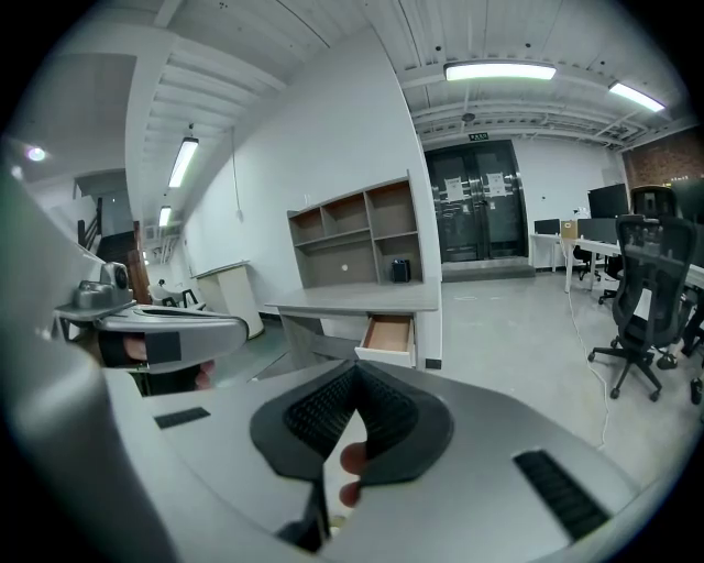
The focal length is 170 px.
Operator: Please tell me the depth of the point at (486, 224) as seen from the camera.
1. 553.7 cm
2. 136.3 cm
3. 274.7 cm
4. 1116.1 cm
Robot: 3
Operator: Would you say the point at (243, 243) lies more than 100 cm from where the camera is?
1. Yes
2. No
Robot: 1
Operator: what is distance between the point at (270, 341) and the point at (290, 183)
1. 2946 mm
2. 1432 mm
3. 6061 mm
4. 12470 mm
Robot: 2
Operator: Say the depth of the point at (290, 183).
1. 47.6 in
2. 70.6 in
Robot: 1
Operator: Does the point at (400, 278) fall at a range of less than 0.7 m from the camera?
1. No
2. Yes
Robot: 1
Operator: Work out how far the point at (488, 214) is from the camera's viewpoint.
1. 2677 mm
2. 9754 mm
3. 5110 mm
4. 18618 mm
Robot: 1
